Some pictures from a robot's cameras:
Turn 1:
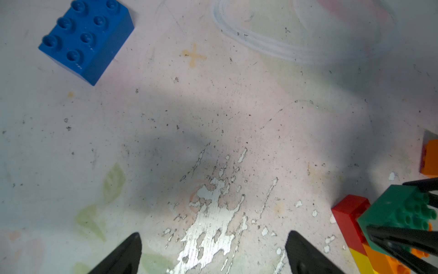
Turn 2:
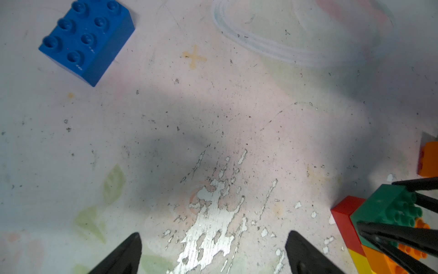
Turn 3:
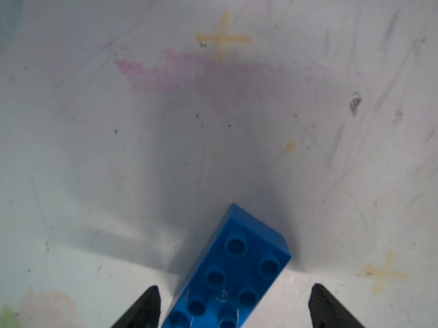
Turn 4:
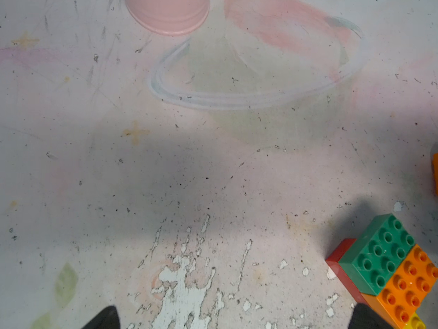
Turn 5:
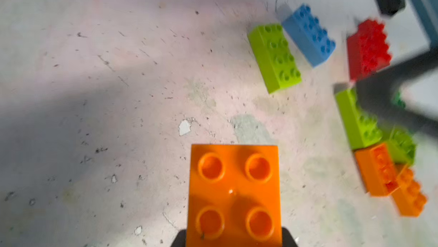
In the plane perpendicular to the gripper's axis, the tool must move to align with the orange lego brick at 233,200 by 0.0 centimetres to the right and 2.1 centimetres up.
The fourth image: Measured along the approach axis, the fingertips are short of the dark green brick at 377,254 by 8.9 centimetres.
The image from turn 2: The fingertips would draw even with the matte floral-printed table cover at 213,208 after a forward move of 4.6 centimetres.
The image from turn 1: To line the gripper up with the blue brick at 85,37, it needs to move 9.9 centimetres to the left.
